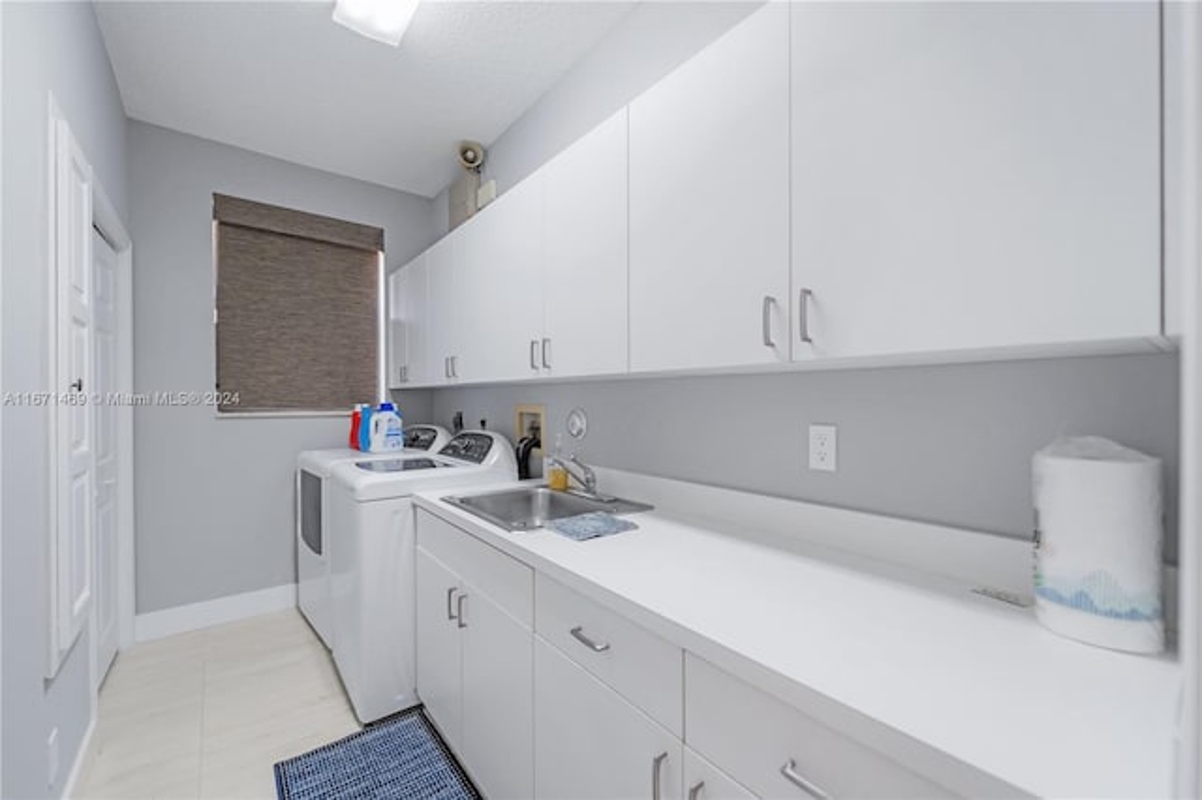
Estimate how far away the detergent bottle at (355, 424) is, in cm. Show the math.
Opposite edges: (357, 404), (354, 450)
True size ≈ 26.9 cm
Size in the image = √((357 - 354)² + (450 - 404)²) = 46 px
Focal length ≈ 500 px
Depth = focal length × true size / size in the image = 500 × 26.9 / 46 = 292.4 cm
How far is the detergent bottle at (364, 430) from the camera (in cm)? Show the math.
Opposite edges: (367, 404), (361, 451)
True size ≈ 26.6 cm
Size in the image = √((367 - 361)² + (451 - 404)²) = 47 px
Depth = focal length × true size / size in the image = 500 × 26.6 / 47 = 283.0 cm
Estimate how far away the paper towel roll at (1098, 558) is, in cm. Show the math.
Opposite edges: (1097, 436), (1101, 647)
True size ≈ 32.1 cm
Size in the image = √((1101 - 1097)² + (647 - 436)²) = 211 px
Depth = focal length × true size / size in the image = 500 × 32.1 / 211 = 76.1 cm
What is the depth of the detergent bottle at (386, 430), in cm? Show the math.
Opposite edges: (386, 401), (386, 452)
True size ≈ 28.9 cm
Size in the image = 452 - 401 = 51 px
Depth = focal length × true size / size in the image = 500 × 28.9 / 51 = 283.3 cm
